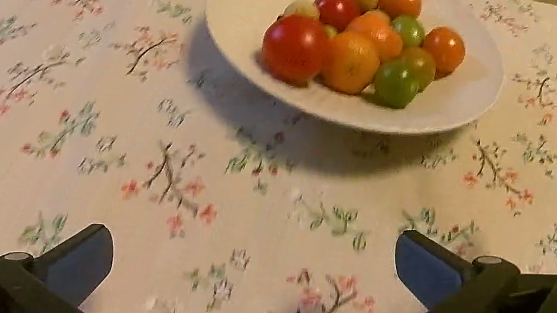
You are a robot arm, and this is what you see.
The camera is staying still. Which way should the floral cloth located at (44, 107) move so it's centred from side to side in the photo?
Right.
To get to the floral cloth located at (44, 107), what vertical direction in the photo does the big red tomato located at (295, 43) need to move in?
Down.
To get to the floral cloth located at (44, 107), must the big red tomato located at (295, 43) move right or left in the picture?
Left.
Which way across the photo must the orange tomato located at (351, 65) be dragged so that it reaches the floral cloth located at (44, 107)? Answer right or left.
Left.
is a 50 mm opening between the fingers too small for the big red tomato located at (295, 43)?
Nope.
